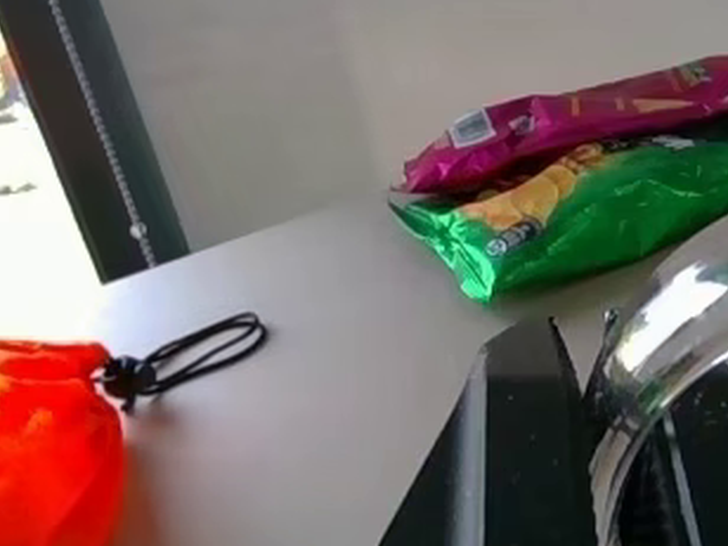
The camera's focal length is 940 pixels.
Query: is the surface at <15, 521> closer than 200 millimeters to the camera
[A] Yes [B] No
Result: [B]
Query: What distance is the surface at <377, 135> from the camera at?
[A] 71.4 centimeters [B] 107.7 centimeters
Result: [A]
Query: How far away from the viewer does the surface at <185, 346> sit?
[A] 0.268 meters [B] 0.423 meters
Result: [B]
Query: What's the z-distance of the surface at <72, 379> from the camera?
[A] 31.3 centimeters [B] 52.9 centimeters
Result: [A]
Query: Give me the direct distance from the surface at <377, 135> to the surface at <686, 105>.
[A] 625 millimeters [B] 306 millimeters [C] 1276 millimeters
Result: [B]
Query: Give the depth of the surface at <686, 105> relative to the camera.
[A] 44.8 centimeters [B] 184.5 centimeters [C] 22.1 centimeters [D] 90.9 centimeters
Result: [A]
